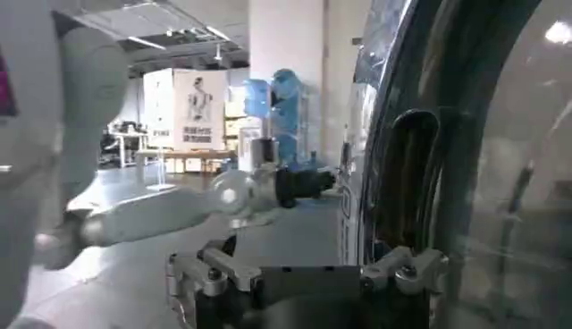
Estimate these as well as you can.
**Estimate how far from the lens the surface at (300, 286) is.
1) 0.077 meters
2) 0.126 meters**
2) 0.126 meters

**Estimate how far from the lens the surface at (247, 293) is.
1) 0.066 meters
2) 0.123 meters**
2) 0.123 meters

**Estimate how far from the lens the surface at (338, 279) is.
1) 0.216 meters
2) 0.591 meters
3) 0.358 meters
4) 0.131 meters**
4) 0.131 meters

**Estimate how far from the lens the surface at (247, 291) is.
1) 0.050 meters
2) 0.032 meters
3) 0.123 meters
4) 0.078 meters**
3) 0.123 meters

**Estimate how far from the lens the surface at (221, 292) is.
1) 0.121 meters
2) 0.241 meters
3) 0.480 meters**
1) 0.121 meters

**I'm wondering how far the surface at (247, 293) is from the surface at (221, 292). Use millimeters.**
11 millimeters

